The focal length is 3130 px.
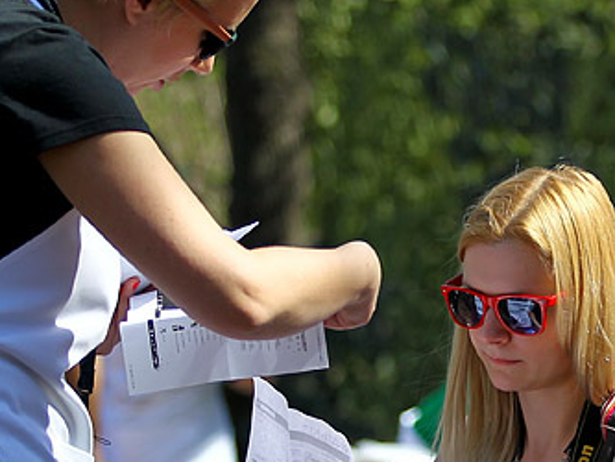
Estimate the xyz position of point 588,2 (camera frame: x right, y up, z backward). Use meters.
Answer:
(1.79, 1.45, -19.94)

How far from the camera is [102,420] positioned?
949cm

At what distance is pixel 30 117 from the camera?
352cm

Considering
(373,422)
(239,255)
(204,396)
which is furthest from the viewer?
(373,422)

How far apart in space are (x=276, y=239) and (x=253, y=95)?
2.51ft

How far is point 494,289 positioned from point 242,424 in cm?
828

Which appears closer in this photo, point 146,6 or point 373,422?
point 146,6

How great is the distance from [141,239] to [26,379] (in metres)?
0.30

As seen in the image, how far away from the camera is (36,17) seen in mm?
3652

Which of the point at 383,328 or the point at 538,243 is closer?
the point at 538,243

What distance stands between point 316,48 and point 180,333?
1446cm

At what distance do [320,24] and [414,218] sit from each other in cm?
159

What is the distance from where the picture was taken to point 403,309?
17537 millimetres

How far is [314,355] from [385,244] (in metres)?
13.6

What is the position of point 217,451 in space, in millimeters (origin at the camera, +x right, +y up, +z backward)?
(-276, -674, -9582)

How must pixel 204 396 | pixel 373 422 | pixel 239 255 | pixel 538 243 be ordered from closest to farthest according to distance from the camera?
pixel 239 255 → pixel 538 243 → pixel 204 396 → pixel 373 422

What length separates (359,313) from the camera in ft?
13.7

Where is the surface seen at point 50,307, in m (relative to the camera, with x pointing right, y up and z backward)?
(-0.31, -0.09, -3.78)

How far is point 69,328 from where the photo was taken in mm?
3854

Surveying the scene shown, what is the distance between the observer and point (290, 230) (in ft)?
53.8

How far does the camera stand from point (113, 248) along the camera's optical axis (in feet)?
12.8

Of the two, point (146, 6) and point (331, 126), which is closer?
point (146, 6)

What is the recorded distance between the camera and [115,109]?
3568mm
